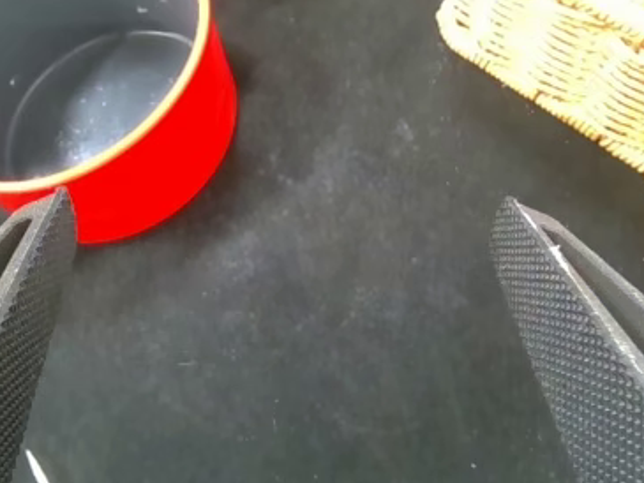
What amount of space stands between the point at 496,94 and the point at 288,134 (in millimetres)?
98

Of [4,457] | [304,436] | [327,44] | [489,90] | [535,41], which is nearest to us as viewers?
[4,457]

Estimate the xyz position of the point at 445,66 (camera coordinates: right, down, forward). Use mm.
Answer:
(58, -85, 288)

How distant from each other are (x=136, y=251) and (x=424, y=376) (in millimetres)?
141

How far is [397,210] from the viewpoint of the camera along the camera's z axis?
0.261 metres

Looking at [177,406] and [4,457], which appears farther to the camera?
[177,406]

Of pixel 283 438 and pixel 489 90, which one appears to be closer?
pixel 283 438

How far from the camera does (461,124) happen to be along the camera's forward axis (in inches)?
10.81

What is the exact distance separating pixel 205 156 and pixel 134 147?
48mm

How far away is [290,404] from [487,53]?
182 millimetres

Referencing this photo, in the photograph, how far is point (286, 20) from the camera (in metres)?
0.312

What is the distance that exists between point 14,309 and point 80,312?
0.168 m

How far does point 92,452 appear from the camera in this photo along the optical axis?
0.757 feet

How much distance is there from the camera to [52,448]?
23.2 cm

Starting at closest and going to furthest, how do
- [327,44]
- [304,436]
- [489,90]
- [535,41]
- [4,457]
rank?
[4,457] < [304,436] < [535,41] < [489,90] < [327,44]

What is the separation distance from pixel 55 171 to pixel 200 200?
0.086 metres

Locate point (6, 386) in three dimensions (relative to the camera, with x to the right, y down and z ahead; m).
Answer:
(-0.056, 0.026, 0.094)

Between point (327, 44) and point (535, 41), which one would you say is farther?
point (327, 44)

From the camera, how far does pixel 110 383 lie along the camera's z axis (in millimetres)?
242

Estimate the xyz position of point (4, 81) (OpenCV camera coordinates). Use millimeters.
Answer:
(-177, -90, 298)

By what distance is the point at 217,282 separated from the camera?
25.6 cm

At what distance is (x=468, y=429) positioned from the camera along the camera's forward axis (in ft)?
0.731

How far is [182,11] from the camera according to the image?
293 millimetres
